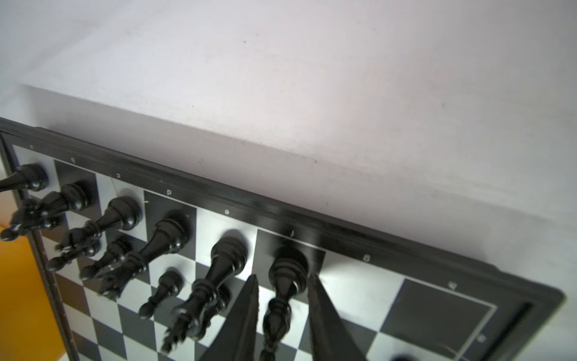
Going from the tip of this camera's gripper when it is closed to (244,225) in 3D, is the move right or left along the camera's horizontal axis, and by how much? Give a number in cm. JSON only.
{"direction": "left", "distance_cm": 1.8}

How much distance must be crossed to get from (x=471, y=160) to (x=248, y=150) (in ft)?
0.348

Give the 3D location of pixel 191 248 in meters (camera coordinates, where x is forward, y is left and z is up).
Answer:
(0.120, 0.053, -0.043)

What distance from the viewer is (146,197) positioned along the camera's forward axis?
0.118 metres

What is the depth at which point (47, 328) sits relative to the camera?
195 mm

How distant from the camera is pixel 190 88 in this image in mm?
113

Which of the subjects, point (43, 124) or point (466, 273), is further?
point (43, 124)

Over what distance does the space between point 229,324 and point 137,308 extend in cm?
14.1

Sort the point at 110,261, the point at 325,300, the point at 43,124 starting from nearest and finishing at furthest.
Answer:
the point at 325,300, the point at 110,261, the point at 43,124

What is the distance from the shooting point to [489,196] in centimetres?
9.1

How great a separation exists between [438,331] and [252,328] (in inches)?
3.45

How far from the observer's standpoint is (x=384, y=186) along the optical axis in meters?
0.101

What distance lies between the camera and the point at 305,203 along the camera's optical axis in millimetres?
115

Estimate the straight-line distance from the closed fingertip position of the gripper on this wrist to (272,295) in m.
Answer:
0.026

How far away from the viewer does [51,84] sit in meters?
0.139

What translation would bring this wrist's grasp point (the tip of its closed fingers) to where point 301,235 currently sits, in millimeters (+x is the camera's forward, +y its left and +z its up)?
(4, -11, 21)

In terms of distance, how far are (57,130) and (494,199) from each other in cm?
27.3

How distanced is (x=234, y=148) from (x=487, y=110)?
0.117 meters

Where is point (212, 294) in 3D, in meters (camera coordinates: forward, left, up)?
(0.087, 0.030, -0.050)

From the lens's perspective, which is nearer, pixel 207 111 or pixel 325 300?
pixel 325 300

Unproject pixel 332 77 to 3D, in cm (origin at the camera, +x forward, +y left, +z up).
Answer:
(9.3, -2.4, 4.0)

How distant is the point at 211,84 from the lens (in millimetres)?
109

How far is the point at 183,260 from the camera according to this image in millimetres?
125

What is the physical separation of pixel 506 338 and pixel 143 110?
21.2cm

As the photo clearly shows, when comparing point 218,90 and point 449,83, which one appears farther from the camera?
point 218,90

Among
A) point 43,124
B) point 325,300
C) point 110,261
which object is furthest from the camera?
point 43,124

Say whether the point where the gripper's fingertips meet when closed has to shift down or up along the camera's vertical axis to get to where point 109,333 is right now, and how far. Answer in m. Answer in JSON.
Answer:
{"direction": "down", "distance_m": 0.086}
